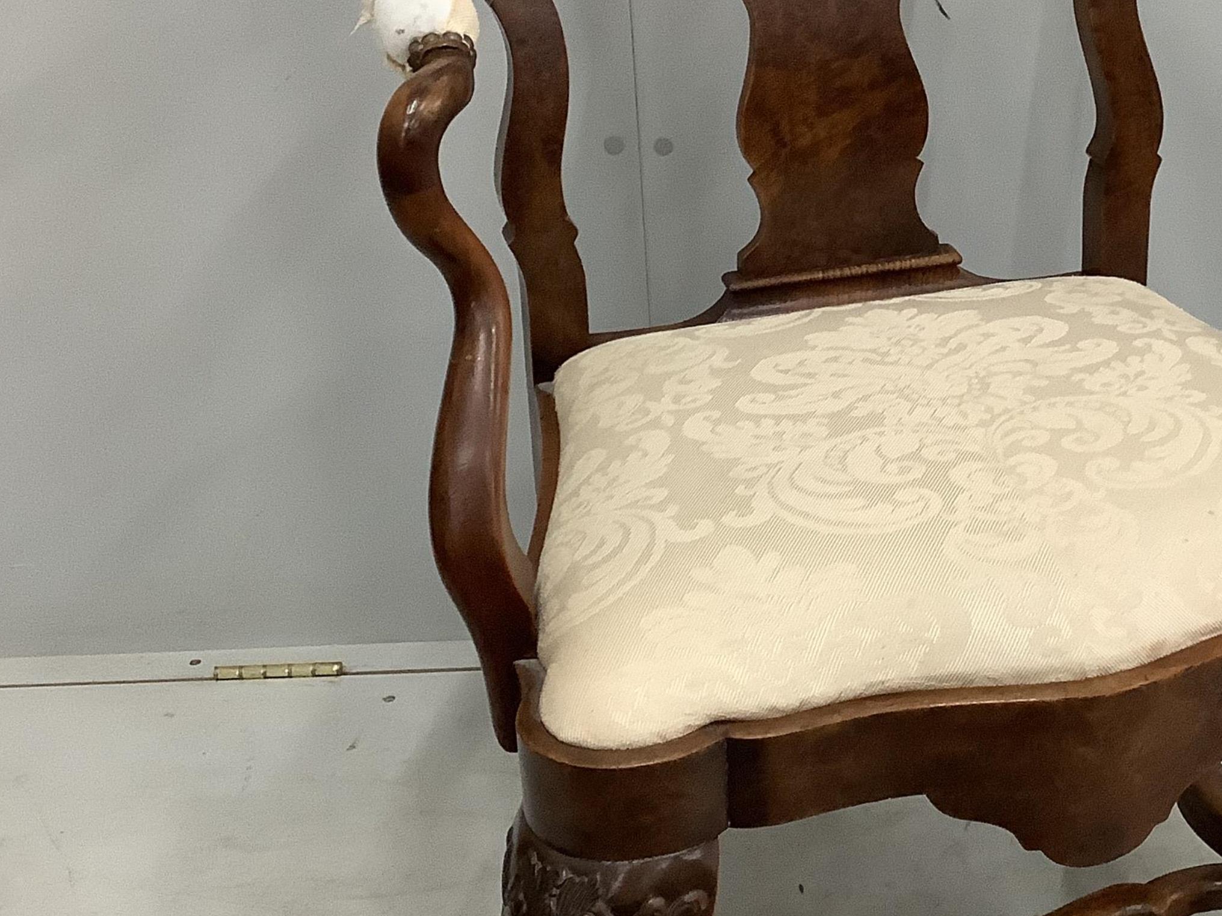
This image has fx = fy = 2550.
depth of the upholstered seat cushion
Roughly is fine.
That's 1.4 m.

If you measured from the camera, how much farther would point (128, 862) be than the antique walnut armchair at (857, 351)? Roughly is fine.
Looks like 0.4 m.

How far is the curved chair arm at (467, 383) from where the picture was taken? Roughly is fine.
The depth is 1.3 m.

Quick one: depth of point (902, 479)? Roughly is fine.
It's about 1.4 m away.

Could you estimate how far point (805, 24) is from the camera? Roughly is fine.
Its depth is about 1.7 m.

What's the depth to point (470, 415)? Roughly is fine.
The depth is 1.3 m.

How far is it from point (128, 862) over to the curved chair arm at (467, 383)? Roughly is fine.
They're about 0.8 m apart.

